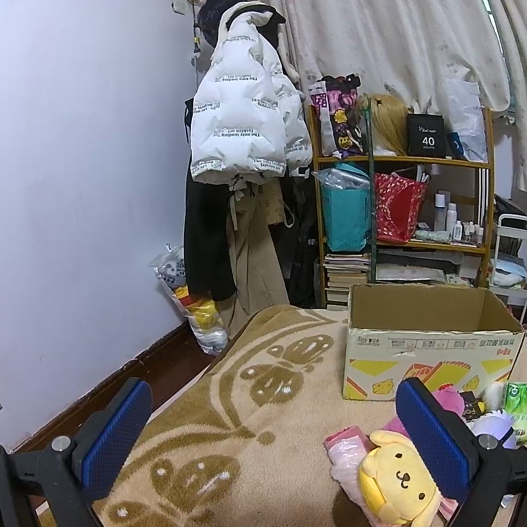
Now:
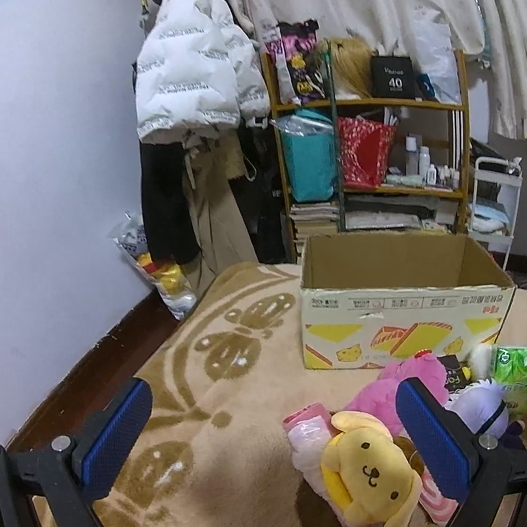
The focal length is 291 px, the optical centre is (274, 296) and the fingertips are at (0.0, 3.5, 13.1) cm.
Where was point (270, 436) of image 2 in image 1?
[311, 453]
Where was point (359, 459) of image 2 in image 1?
[393, 467]
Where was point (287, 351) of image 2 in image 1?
[326, 384]
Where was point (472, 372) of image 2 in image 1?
[486, 406]
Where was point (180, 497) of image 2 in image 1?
[225, 502]
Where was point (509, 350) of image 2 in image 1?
[518, 385]
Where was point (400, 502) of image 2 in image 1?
[425, 503]
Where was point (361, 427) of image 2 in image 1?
[394, 442]
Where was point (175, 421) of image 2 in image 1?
[221, 438]
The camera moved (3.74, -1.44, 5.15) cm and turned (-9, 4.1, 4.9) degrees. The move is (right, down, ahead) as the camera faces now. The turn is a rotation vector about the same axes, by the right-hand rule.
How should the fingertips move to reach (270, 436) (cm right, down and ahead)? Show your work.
Match in image 1: (311, 453)
Lens distortion: too large to triangulate
Depth by eye ≈ 27.2 cm
Right of the camera ≈ -0.4 cm
Down from the camera ≈ 14.2 cm
Offset = (right, down, depth) − fingertips = (-0.4, 14.2, 27.2) − (0.0, 3.5, 13.1) = (-0.4, 10.7, 14.1) cm
If I closed now, would that point be between the fingertips? no
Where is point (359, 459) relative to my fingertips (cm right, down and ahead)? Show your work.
Match in image 1: (393, 467)
Lens distortion: too large to triangulate
Depth by eye ≈ 18.4 cm
Right of the camera ≈ 6.3 cm
Down from the camera ≈ 12.1 cm
Offset = (right, down, depth) − fingertips = (6.3, 12.1, 18.4) − (0.0, 3.5, 13.1) = (6.3, 8.6, 5.3) cm
If I closed now, would that point be between the fingertips? no
